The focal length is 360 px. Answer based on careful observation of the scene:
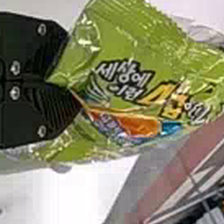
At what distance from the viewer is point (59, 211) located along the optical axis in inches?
51.46

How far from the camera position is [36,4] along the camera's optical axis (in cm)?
38.3

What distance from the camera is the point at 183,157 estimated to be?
4.530 metres

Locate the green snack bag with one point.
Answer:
[136,57]

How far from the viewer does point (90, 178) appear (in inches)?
44.08

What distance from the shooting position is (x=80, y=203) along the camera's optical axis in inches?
52.13

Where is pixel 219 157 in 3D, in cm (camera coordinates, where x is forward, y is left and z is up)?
(562.0, -174.1, -75.7)

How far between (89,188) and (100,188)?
0.201ft

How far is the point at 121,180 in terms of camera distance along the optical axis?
4.328 ft

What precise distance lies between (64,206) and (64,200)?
0.079m

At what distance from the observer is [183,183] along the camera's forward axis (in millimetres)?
5860

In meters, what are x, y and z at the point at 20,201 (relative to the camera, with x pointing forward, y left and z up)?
(1.049, 0.232, -0.237)

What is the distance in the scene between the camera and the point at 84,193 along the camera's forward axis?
4.055 feet
